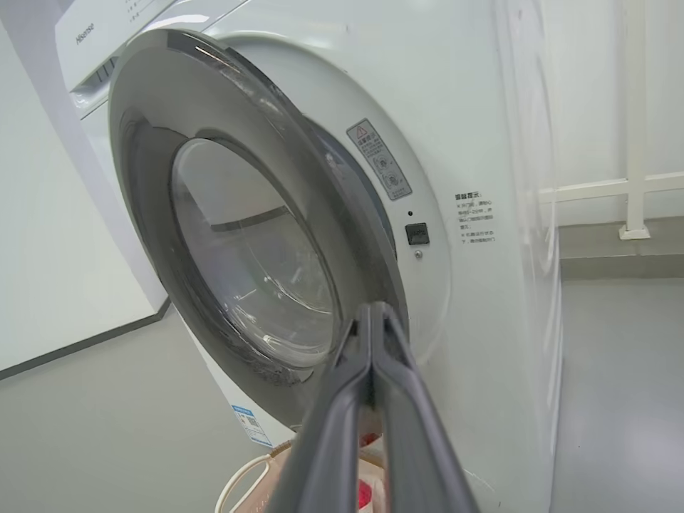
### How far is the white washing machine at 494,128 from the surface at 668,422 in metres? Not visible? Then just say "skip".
0.648 m.

